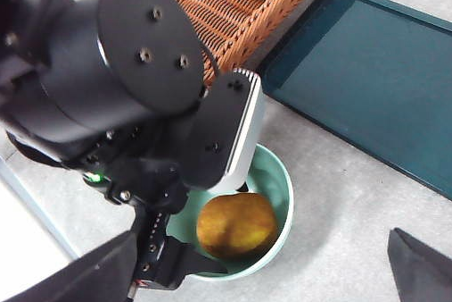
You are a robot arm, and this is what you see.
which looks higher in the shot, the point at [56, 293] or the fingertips The fingertips.
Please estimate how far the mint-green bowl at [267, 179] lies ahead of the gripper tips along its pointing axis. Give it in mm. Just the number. 224
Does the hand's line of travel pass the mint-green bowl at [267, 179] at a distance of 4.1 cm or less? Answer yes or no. No.
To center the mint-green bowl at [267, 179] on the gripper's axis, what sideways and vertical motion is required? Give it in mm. 5 right, then 87 down
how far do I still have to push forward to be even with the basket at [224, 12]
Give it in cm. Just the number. 42
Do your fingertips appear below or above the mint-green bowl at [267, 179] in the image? Below.
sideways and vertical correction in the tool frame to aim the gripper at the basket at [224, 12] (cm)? 5 left, then 5 up
